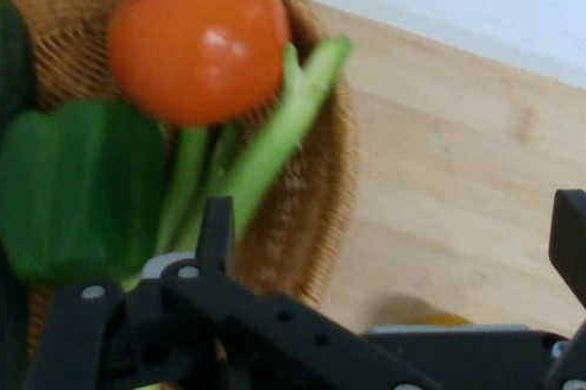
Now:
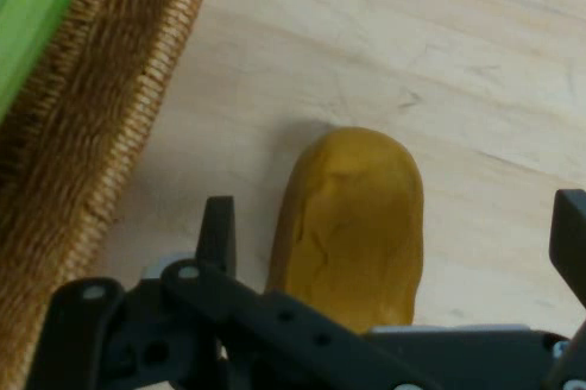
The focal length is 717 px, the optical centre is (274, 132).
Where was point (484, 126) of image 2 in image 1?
[537, 301]
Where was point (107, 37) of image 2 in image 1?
[256, 238]
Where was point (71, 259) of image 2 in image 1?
out of view
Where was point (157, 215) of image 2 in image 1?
hidden
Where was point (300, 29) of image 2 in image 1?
[393, 224]
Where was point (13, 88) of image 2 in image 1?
hidden
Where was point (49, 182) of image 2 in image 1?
hidden
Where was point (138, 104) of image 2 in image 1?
hidden
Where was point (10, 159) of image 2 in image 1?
hidden
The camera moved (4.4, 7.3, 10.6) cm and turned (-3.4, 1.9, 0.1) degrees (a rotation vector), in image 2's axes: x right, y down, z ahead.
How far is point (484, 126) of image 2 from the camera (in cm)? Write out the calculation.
In image 1: (537, 301)
Lens distortion: small
With the camera's turn undone = (537, 301) rotated by (3.4, -1.9, -0.1) degrees = (508, 255)
Disparity in y = 255 - 126 = 129 px
Pixels from centre = 255 - 132 = 123 px
Depth = (focal length · move down - pixels from centre · move ahead) / disparity = (717 · 7.3 - 123 · 10.6) / 129 = (5234.1 - 1303.8) / 129 = 3930.3 / 129 = 30.5 cm
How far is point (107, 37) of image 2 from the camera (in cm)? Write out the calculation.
In image 1: (256, 238)
Lens distortion: small
With the camera's turn undone = (256, 238) rotated by (3.4, -1.9, -0.1) degrees = (233, 195)
Disparity in y = 195 - 37 = 158 px
Pixels from centre = 195 - 132 = 63 px
Depth = (focal length · move down - pixels from centre · move ahead) / disparity = (717 · 7.3 - 63 · 10.6) / 158 = (5234.1 - 667.8) / 158 = 4566.3 / 158 = 28.9 cm
